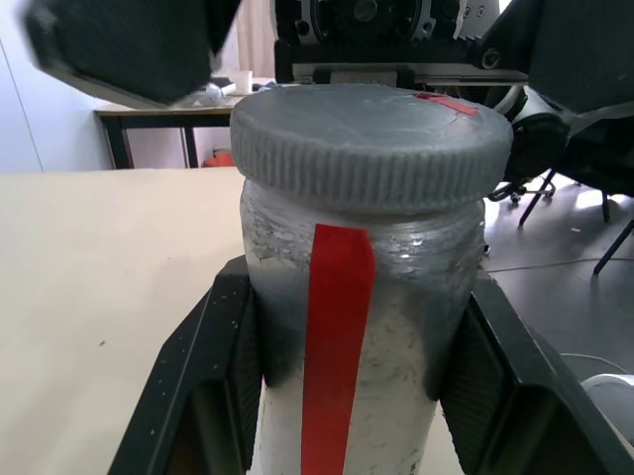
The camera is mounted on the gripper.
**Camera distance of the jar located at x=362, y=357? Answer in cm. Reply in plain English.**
The camera is separated from the jar located at x=362, y=357 by 6.5 cm.

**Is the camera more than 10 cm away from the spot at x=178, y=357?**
nope

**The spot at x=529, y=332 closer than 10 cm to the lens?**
yep

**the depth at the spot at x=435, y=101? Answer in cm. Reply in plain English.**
The z-distance from the camera to the spot at x=435, y=101 is 7.5 cm.

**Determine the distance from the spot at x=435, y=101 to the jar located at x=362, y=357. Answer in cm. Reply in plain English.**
Between the spot at x=435, y=101 and the jar located at x=362, y=357, the distance is 5.0 cm.

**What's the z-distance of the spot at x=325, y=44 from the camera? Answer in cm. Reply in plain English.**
The spot at x=325, y=44 is at a depth of 10.8 cm.

